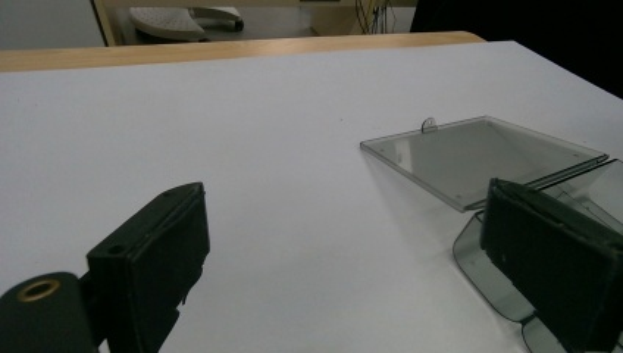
Is it the case that the surface at [418, 80] is closer to the camera than the surface at [182, 215]?
1. Yes
2. No
Answer: 2
Depth estimate for the surface at [498, 199], please.
1. 19.1 cm
2. 12.7 cm
3. 8.4 cm
Answer: 3
Quick one: depth of the surface at [321, 153]?
1. 29.2 cm
2. 15.5 cm
Answer: 1
Could you work out the distance between the surface at [509, 147] and the surface at [321, 88]?
1. 21.7 cm
2. 14.7 cm
Answer: 1
Please estimate how far the surface at [132, 322] lies from the surface at [182, 215].
1. 2.5 cm
2. 4.9 cm
3. 1.3 cm
Answer: 1
What's the distance between the surface at [321, 153] and the surface at [418, 80]?
1. 70.6 cm
2. 21.8 cm
3. 39.3 cm
Answer: 2
